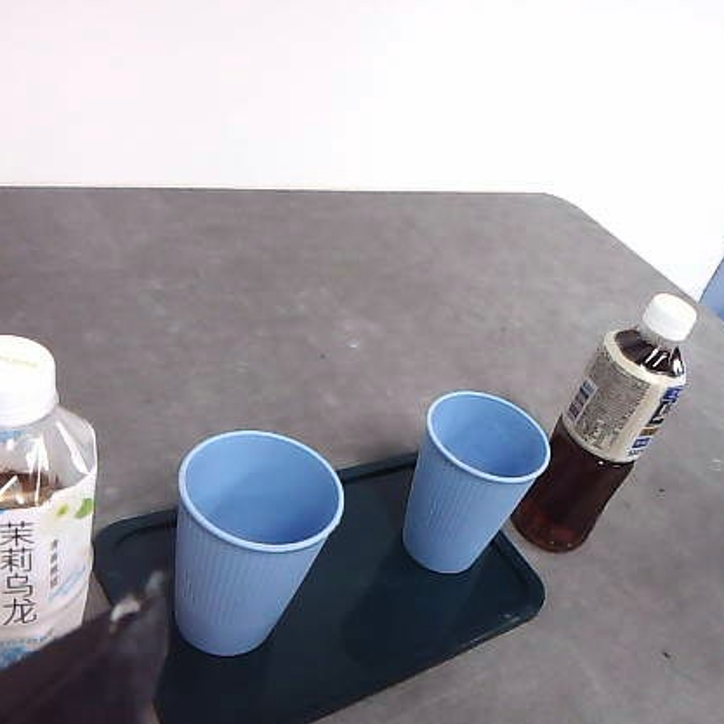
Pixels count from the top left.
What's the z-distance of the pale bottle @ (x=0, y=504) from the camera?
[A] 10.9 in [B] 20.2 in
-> [A]
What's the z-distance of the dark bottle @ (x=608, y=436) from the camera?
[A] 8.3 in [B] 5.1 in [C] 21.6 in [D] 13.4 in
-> [C]
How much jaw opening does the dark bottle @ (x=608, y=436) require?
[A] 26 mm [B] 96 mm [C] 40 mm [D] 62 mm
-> [D]
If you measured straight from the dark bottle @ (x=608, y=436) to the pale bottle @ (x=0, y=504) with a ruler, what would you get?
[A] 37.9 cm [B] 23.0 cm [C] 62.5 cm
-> [A]
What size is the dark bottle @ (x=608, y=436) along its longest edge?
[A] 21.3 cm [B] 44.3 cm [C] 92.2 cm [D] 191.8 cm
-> [A]
